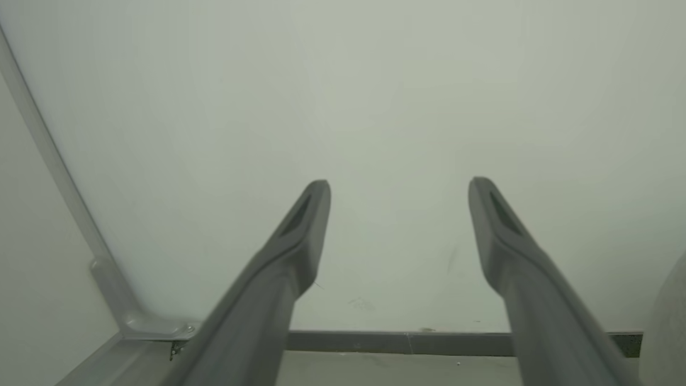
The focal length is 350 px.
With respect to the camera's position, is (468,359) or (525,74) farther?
(468,359)

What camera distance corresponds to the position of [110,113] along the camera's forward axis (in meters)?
0.667

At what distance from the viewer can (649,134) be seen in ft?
1.210

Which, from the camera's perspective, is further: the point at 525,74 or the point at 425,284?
the point at 425,284

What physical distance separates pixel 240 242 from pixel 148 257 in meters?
0.253

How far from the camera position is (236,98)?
558 mm

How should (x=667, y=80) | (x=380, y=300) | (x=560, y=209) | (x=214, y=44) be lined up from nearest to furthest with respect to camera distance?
1. (x=667, y=80)
2. (x=560, y=209)
3. (x=214, y=44)
4. (x=380, y=300)

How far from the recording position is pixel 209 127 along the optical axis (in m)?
0.599

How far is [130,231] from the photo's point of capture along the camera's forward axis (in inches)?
30.58

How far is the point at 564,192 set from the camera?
0.432 m

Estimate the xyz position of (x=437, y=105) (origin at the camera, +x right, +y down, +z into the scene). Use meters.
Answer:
(0.123, -0.112, 0.449)

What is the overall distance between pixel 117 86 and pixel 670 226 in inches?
33.59

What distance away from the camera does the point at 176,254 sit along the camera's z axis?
75.4 cm

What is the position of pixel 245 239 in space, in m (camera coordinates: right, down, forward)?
(-0.176, 0.086, 0.670)

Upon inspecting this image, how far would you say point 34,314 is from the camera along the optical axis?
0.688 m

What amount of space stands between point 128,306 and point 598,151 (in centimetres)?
94.8

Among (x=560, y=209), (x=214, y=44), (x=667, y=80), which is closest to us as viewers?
(x=667, y=80)

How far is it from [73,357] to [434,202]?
770 millimetres

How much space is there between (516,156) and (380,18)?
24.2cm

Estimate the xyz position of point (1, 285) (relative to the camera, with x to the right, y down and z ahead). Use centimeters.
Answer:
(-59.3, 16.2, 65.2)

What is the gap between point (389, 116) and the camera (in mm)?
479

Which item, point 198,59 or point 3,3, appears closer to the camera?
point 198,59

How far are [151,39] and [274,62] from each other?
0.211m
